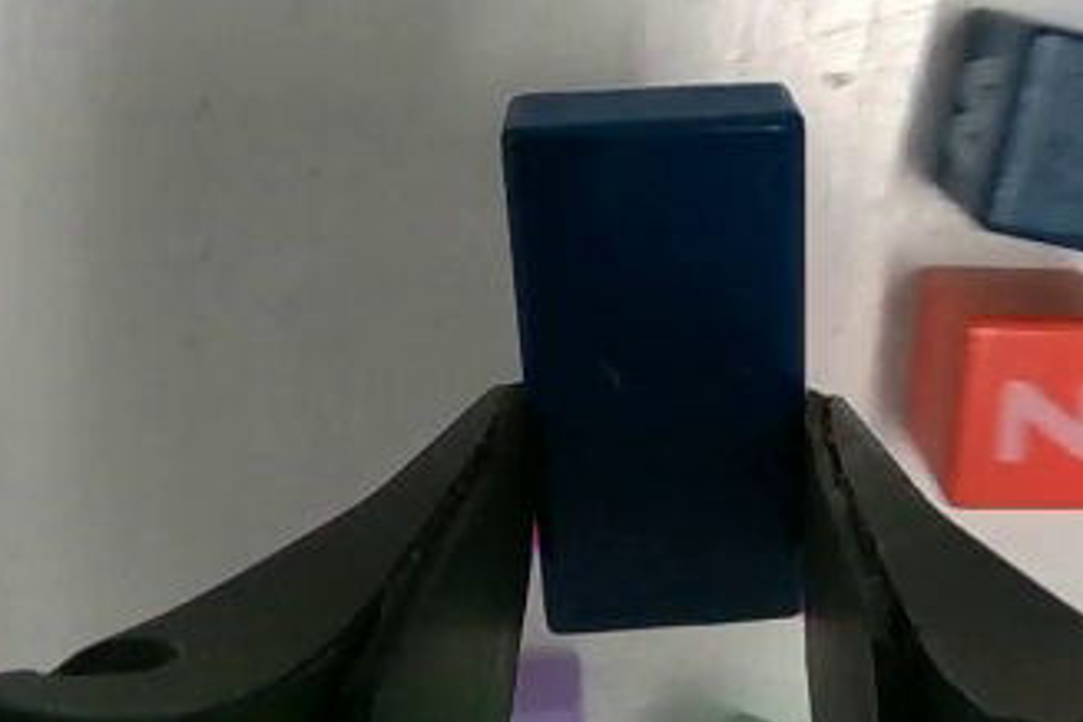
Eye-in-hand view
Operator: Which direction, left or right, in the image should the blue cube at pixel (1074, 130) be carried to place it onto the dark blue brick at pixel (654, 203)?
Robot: left
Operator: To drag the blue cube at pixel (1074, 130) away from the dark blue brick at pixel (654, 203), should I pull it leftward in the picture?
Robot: no
